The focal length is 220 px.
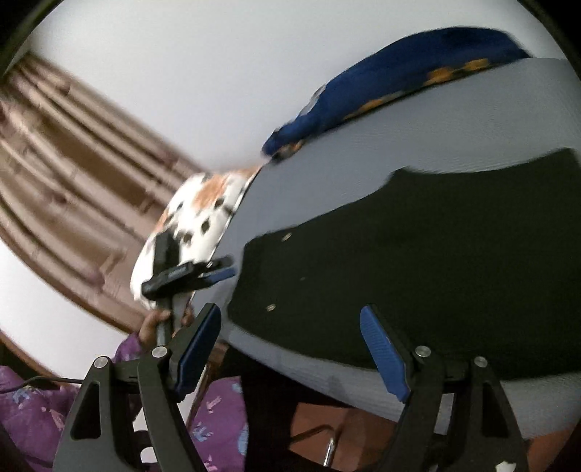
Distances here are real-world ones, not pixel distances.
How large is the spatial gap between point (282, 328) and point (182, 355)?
223mm

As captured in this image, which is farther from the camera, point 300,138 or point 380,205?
point 300,138

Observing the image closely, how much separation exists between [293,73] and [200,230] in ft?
1.94

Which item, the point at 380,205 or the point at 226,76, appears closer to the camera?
the point at 380,205

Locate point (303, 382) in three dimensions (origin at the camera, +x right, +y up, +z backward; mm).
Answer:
(12, -156, -223)

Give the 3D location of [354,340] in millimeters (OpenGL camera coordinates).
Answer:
(61, -94, -203)

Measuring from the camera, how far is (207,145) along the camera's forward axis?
36.67 inches

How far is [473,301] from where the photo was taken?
135mm

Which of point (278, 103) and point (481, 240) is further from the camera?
point (278, 103)

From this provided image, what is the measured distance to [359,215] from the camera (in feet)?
0.94

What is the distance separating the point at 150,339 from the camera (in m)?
0.29

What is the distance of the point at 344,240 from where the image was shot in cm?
28.6

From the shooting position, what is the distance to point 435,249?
0.612 ft

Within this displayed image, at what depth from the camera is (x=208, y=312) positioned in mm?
102

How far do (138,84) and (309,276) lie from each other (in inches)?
43.21

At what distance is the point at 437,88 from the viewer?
0.30m

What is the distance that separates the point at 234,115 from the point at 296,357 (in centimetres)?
82.4

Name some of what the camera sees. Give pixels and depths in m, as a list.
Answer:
- mat [381, 156]: 0.337 m
